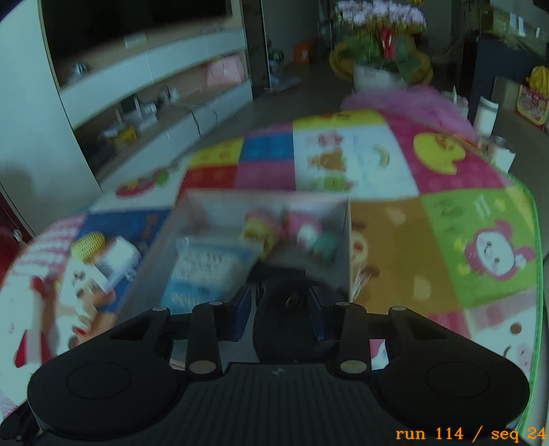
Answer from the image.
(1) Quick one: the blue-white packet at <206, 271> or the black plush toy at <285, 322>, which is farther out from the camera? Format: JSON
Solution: {"answer": "blue-white packet"}
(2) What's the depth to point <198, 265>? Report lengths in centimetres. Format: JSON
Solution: {"answer_cm": 23.9}
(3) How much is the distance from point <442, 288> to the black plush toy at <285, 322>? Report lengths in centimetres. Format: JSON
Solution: {"answer_cm": 21.9}
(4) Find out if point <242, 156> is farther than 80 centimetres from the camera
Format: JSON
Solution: {"answer": false}
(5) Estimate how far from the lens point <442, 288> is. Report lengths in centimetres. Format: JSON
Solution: {"answer_cm": 26.4}
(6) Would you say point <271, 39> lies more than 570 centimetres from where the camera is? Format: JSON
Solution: {"answer": false}
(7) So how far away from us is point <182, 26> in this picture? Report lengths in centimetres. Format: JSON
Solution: {"answer_cm": 129.9}
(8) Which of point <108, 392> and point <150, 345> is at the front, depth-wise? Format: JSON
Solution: {"answer": "point <108, 392>"}
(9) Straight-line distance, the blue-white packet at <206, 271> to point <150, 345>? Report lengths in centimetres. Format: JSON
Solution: {"answer_cm": 17.6}
